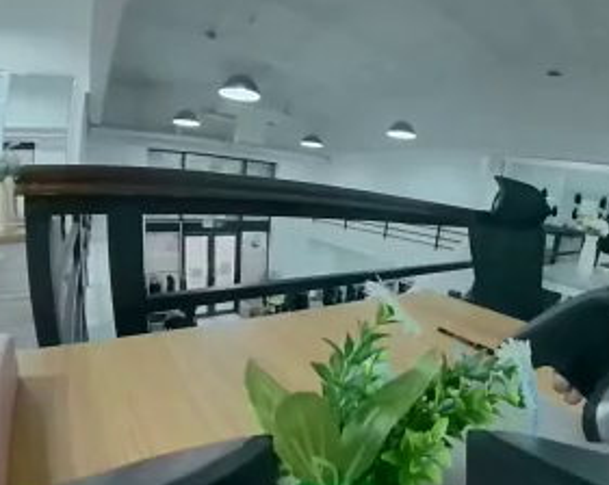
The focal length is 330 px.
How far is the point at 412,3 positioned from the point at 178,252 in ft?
22.822

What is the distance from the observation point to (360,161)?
7262 millimetres

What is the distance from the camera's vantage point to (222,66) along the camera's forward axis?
582.3 cm

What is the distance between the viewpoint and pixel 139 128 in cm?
643.8

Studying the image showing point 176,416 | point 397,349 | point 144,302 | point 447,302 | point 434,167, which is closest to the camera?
point 176,416

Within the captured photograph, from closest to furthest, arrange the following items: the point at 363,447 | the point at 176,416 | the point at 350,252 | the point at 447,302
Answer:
the point at 363,447
the point at 176,416
the point at 447,302
the point at 350,252

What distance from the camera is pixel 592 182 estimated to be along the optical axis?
203.16 inches

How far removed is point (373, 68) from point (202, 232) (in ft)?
17.650

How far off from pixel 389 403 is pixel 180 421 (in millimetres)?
274

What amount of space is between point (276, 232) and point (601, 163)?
7.437 metres

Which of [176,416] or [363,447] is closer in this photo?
[363,447]

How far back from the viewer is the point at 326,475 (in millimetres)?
139

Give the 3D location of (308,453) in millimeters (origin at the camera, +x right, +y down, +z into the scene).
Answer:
(-1, 101, 139)

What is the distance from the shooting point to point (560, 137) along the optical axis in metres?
4.506

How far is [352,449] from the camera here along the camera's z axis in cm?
13.9

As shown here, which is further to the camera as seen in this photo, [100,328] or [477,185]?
[477,185]

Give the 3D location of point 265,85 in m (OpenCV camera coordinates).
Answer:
(-0.873, -3.261, 6.652)

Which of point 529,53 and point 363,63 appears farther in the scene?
point 363,63

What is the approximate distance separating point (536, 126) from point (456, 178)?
6.171ft

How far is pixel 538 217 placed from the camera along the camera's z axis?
44.05 inches

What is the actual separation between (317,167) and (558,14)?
577.2 centimetres

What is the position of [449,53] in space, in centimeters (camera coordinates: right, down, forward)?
(215.0, -306.5, 450.5)

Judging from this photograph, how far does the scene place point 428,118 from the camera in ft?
19.890
